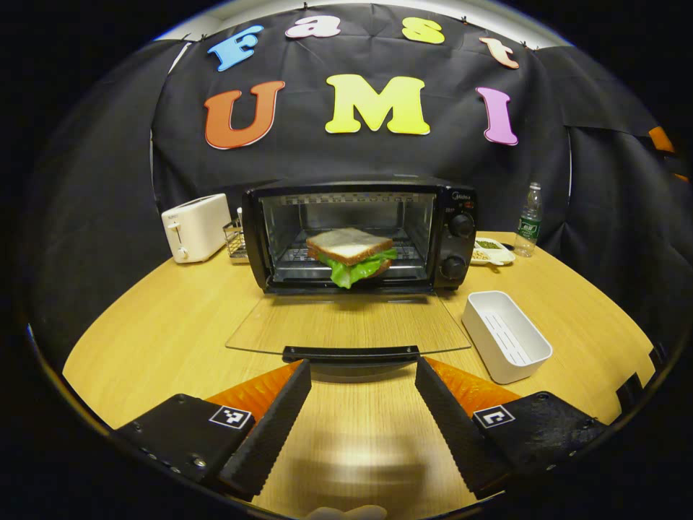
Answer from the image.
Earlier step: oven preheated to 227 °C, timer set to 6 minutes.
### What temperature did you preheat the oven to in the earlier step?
227 °C

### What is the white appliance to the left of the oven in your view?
A toaster

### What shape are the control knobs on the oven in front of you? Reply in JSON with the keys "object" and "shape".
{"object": "control knobs", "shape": "round"}

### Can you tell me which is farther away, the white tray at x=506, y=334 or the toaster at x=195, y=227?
The toaster

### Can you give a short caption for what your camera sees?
Gripper facing an open oven with a sandwich

